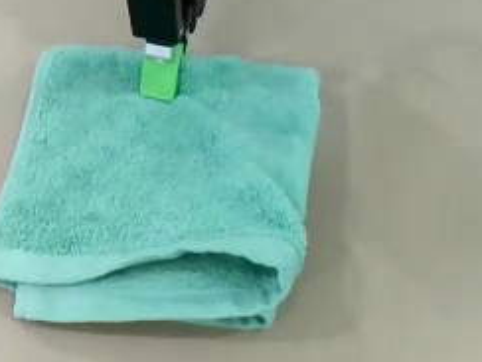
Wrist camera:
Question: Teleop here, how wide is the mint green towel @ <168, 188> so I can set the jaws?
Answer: roughly 17.6 centimetres

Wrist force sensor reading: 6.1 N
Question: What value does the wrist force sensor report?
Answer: 6.1 N

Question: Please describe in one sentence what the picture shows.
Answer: A black gripper with a bright green tip is positioned at a folded teal towel that lies on a plain surface.

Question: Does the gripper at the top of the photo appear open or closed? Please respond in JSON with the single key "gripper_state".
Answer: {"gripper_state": "closed"}

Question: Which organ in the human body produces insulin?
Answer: The pancreas

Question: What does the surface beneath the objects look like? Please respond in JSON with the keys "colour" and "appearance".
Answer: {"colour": "greyish beige", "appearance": "plain and smooth"}

